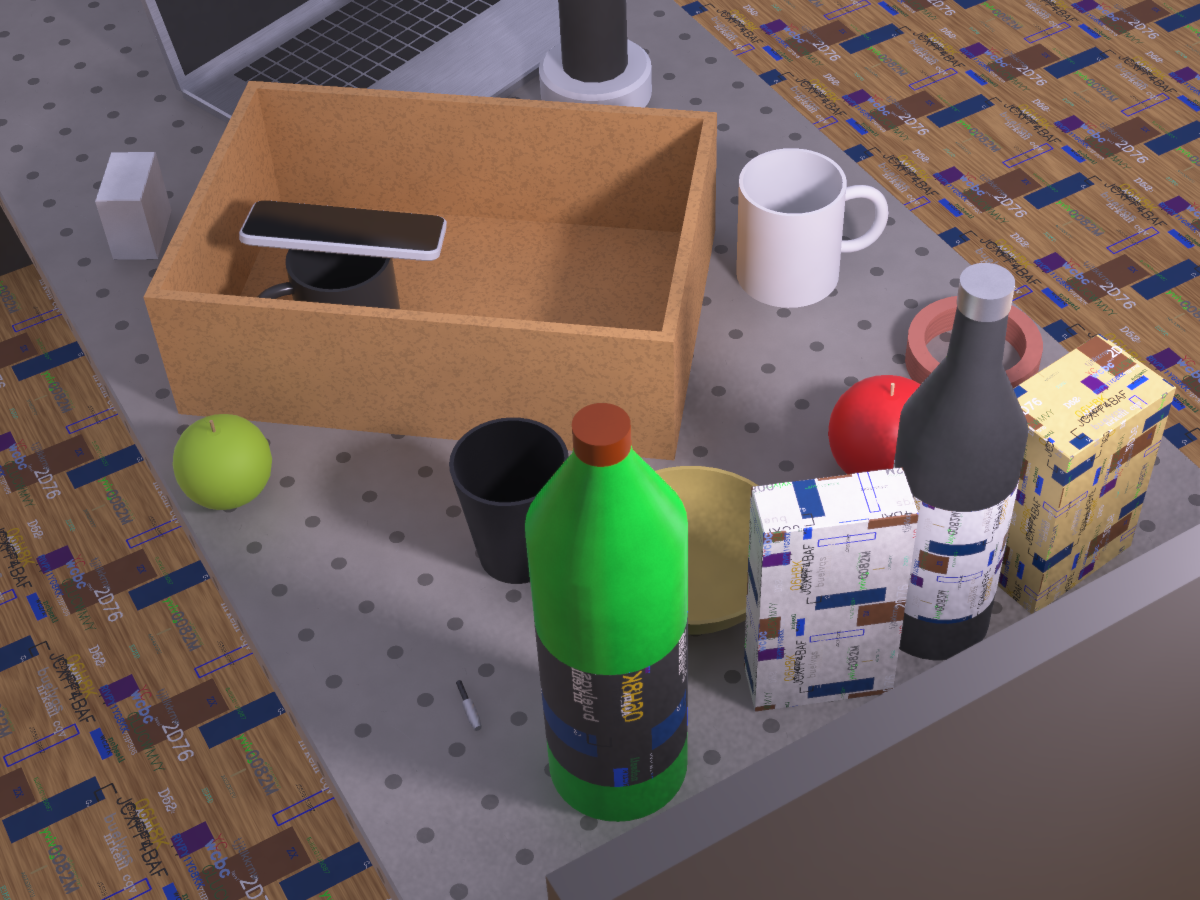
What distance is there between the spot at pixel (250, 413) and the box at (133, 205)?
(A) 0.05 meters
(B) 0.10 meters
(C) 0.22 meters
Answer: C
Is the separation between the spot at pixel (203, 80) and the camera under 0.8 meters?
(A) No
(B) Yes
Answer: A
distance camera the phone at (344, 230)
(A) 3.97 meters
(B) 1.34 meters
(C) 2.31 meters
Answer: B
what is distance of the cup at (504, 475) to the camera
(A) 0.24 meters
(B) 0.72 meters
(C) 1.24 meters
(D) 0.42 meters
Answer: C
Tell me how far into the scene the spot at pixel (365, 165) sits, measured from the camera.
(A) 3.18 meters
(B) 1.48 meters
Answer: B
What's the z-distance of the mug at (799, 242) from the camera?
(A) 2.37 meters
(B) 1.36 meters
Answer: B
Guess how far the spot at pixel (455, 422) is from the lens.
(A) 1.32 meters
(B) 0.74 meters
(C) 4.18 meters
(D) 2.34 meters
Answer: A
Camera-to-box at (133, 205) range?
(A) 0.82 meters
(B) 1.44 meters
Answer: B
